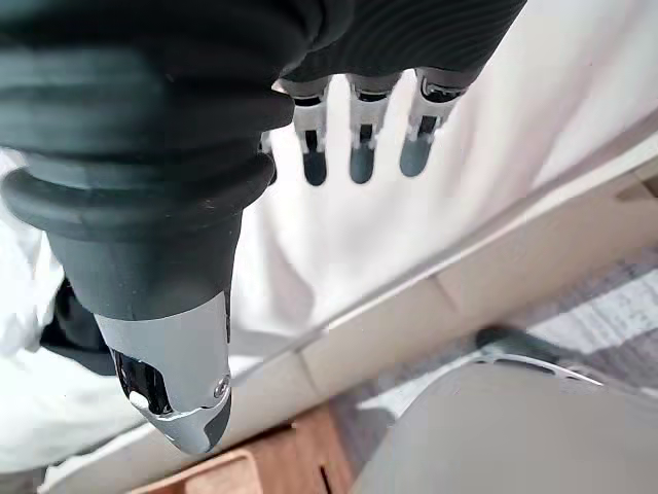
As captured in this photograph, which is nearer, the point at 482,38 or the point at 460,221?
the point at 482,38

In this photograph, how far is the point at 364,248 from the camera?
28.1 cm

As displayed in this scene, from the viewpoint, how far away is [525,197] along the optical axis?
0.858ft

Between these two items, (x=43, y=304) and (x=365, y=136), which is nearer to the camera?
(x=365, y=136)

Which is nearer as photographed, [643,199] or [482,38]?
[482,38]

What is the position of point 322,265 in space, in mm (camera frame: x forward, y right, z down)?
(293, 7, 2)

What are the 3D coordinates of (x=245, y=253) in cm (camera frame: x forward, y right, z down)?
(32.8, -7.0, -0.9)

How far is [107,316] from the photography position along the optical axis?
6.9 centimetres

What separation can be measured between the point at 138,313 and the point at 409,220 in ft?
0.779

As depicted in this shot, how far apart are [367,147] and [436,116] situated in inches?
1.26

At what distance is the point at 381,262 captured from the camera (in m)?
0.279

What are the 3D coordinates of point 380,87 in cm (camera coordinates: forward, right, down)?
(12.2, 2.5, -6.5)

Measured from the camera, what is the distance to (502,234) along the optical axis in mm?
283

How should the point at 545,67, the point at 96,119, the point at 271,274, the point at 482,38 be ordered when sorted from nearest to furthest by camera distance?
the point at 96,119 → the point at 482,38 → the point at 545,67 → the point at 271,274

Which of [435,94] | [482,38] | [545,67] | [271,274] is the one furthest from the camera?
[271,274]

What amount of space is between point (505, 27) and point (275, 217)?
0.812ft

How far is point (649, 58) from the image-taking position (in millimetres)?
244

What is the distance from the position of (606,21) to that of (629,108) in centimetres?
7.4

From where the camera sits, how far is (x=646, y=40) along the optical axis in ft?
0.779

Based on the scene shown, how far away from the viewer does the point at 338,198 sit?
287 millimetres

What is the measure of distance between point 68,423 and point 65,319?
225 mm

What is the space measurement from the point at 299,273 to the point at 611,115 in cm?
28.0

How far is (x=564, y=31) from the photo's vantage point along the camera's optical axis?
0.224 metres
